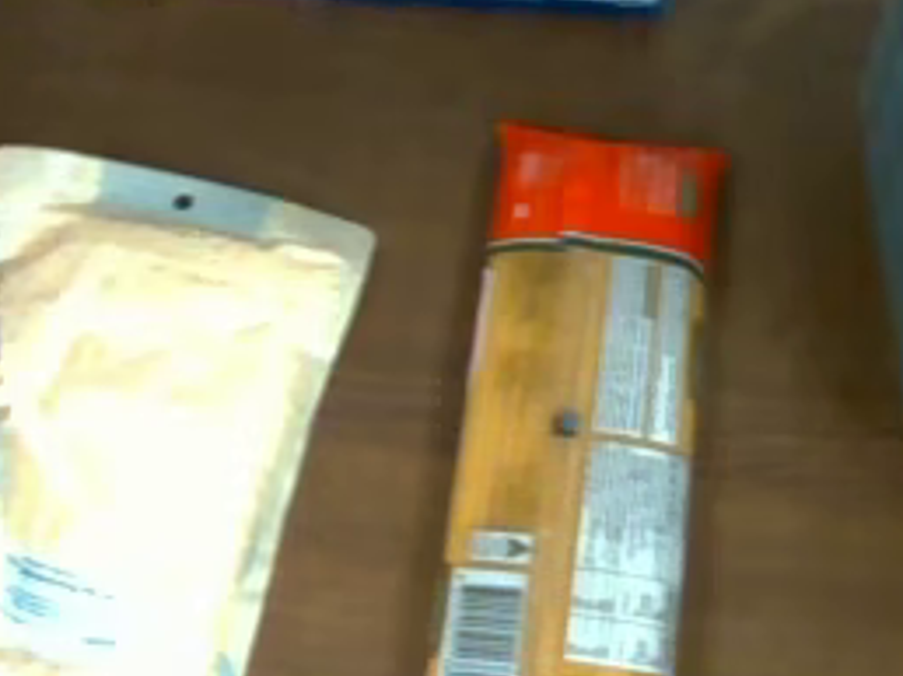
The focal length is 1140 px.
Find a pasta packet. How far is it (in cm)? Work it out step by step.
Location: (572, 513)
Endpoints: (448, 510), (684, 544)
Apparent size = sqrt((684 - 448)^2 + (544 - 510)^2) = 238 px
Real size: about 8.6 cm
Depth = focal length * real size / apparent size = 1140 * 8.6 / 238 = 41.2 cm
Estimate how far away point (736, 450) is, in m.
0.451
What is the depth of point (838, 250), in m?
0.488
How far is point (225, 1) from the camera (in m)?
0.520
